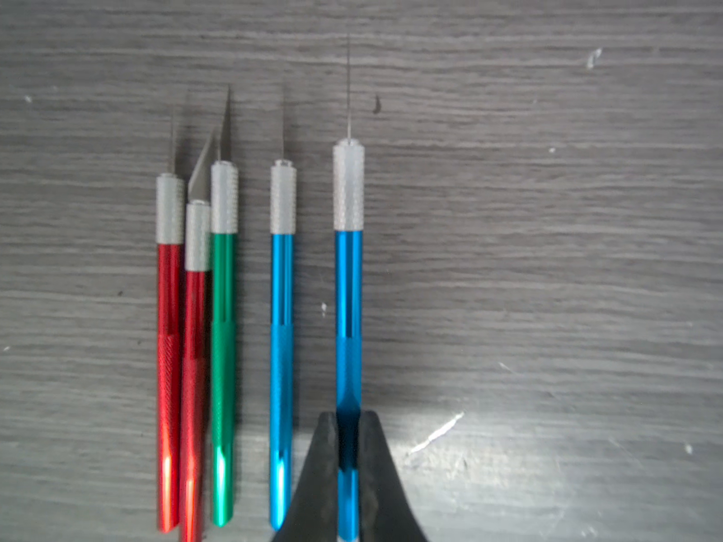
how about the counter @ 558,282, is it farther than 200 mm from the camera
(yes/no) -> no
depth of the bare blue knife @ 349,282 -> 82 mm
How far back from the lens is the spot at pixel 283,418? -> 93 mm
